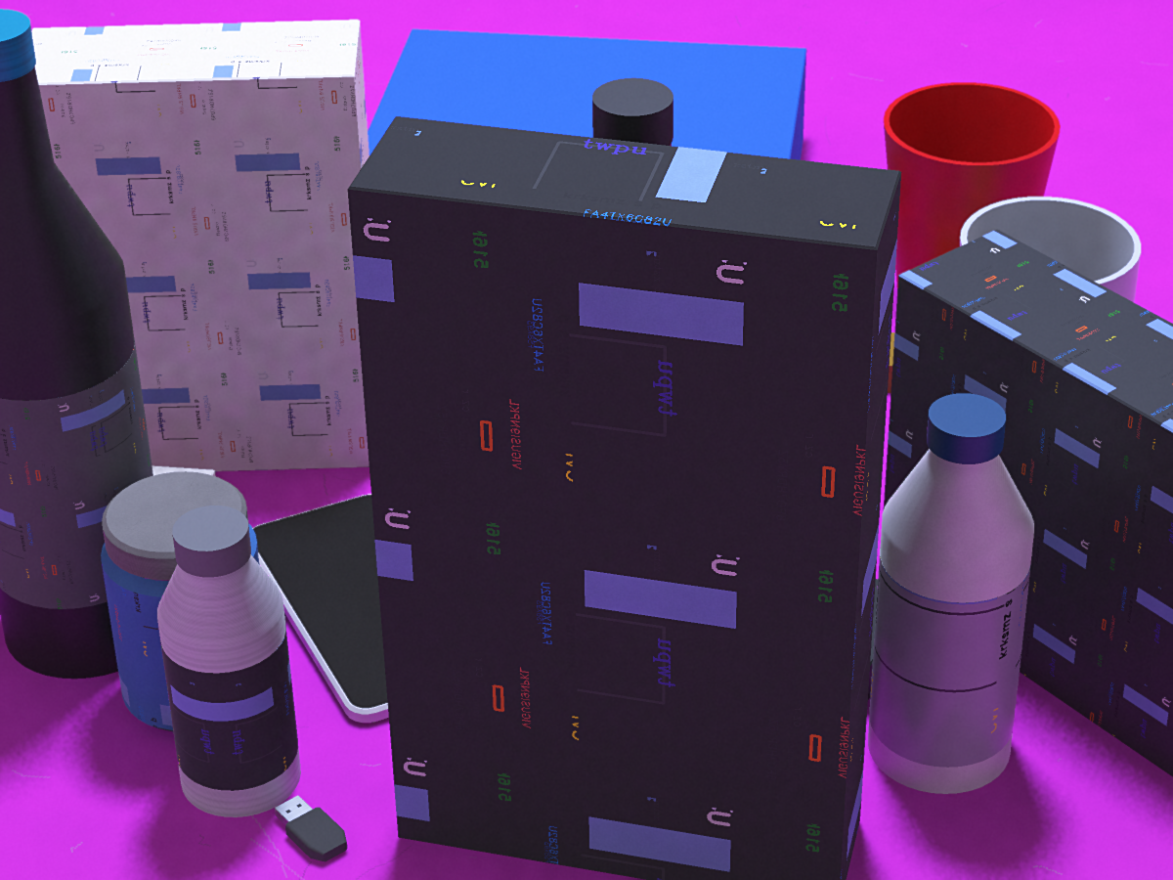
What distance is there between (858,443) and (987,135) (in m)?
0.525

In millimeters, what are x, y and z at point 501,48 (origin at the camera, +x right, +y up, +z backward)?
(-50, 230, -1509)

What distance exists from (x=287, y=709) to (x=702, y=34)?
73.2cm

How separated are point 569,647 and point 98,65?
1.232ft

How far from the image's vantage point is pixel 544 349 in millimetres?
900

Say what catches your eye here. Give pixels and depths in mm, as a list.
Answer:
- bottle (950, 607): 1019 mm

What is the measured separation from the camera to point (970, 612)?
1.020m

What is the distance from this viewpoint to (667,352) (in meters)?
0.888

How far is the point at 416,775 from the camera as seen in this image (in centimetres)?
103.6

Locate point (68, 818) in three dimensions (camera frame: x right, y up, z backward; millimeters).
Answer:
(-216, -158, -1072)

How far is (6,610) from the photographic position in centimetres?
114.0

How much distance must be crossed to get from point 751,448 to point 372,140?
57.2 centimetres

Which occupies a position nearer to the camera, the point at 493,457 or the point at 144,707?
the point at 493,457

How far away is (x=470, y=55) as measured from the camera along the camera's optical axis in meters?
1.503

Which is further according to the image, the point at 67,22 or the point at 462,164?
the point at 67,22

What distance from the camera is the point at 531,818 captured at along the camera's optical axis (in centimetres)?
103.4

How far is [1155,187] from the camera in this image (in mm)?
1489

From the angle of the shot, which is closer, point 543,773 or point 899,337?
point 543,773
